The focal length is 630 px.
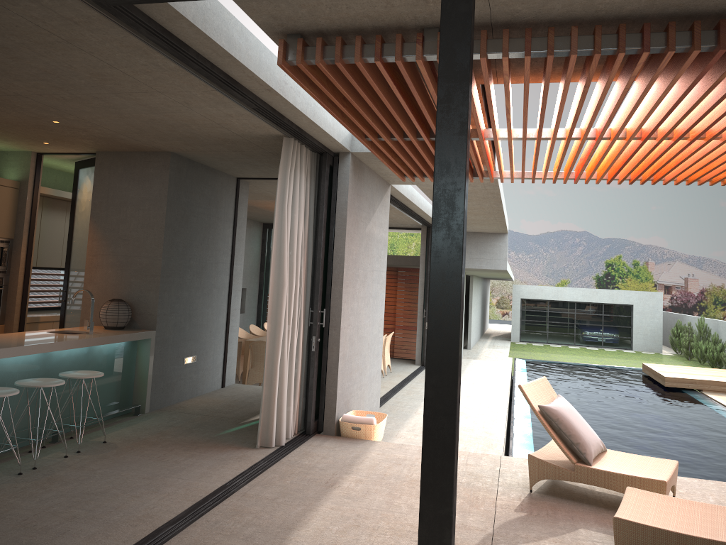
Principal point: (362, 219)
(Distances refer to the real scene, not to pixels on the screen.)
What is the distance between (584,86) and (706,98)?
97 centimetres

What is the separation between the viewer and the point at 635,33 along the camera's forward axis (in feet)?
10.1

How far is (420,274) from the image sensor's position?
14693 mm

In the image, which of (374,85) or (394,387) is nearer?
(374,85)

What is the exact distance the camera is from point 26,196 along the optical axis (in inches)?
302

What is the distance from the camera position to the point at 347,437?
6441 mm

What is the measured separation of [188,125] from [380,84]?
2.67 meters

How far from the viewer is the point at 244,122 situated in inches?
223

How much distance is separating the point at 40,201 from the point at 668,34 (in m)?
7.89

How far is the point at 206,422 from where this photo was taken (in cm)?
665

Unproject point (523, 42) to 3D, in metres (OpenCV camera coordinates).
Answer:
(0.83, -0.91, 3.22)

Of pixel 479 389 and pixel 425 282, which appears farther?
pixel 425 282

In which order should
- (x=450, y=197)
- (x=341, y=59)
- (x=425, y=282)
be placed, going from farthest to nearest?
(x=425, y=282) > (x=341, y=59) > (x=450, y=197)

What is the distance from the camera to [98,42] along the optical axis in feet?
12.6

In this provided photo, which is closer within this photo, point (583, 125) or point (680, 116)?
point (680, 116)

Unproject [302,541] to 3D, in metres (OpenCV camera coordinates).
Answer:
(-0.37, 1.97, 3.84)

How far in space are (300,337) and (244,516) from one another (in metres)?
2.34

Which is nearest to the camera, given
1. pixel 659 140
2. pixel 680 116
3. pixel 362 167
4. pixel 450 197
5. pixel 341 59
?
pixel 450 197

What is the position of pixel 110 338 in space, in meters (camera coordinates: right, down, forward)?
(-2.53, 1.19, 6.29)

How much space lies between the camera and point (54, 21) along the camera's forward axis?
355 cm

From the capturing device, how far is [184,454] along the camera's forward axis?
5.45m

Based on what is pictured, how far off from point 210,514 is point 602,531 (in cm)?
265

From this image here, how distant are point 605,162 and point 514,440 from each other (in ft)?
12.8
